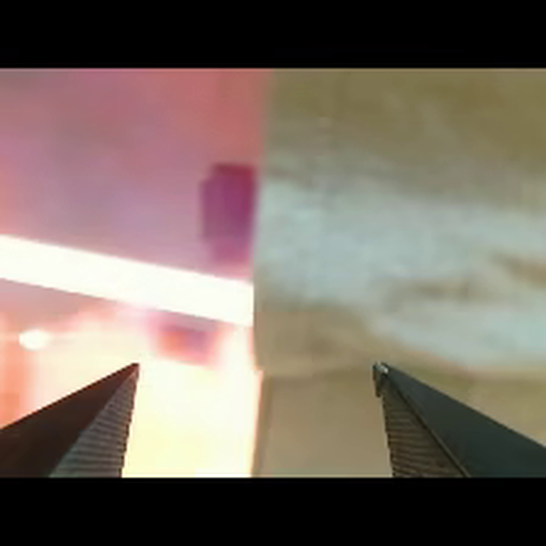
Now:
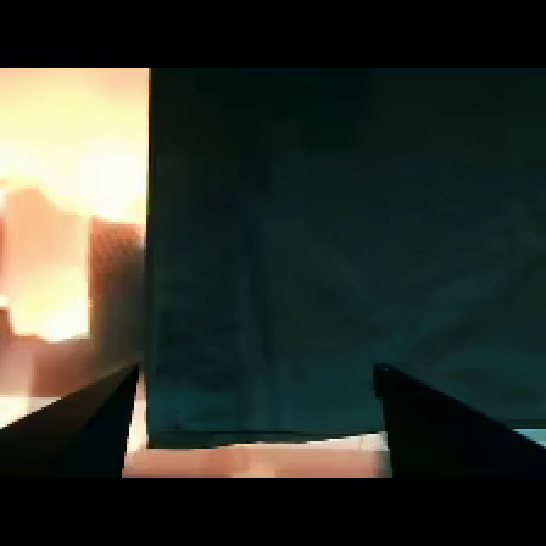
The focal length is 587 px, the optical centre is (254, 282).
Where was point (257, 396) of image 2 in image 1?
out of view
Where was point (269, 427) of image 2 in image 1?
out of view
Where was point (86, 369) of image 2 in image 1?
out of view
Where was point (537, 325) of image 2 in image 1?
out of view
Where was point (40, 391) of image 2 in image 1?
out of view
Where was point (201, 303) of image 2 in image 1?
out of view
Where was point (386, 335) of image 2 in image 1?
out of view
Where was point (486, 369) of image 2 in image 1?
out of view
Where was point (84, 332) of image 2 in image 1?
out of view
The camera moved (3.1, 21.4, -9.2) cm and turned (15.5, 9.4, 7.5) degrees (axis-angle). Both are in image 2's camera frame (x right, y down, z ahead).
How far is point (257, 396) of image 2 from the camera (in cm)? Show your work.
Same point in image 1: out of view, so can't triangulate
Depth by eye: about 32.1 cm
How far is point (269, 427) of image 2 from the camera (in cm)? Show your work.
Same point in image 1: out of view, so can't triangulate
Depth by eye: about 32.2 cm
